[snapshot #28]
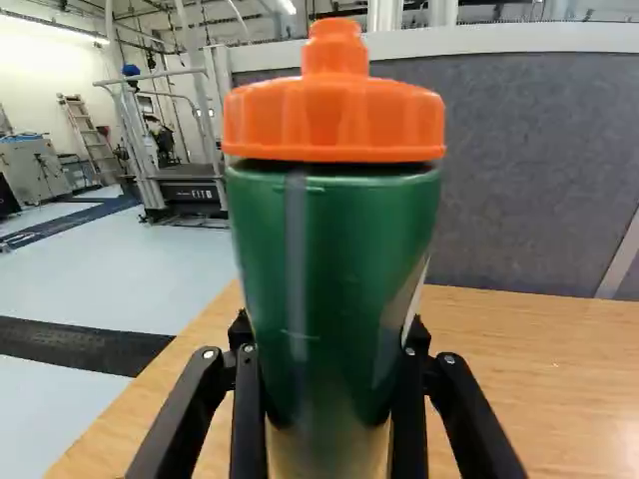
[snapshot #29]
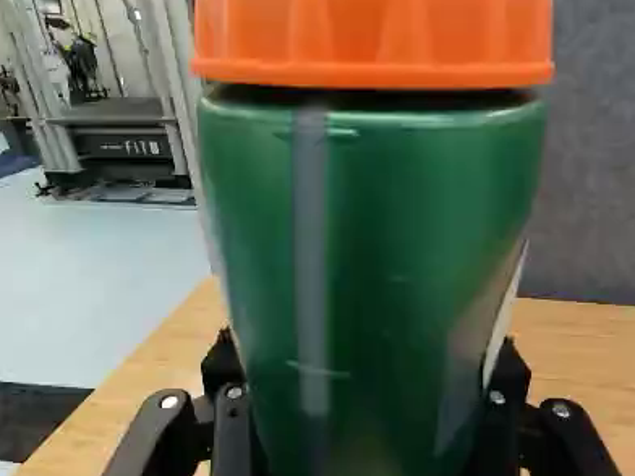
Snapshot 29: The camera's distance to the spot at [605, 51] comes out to 39 centimetres.
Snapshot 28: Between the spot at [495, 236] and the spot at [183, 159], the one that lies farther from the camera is the spot at [183, 159].
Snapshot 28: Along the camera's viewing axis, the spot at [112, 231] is 277 centimetres out.
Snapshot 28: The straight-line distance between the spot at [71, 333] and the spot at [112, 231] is 188 centimetres.
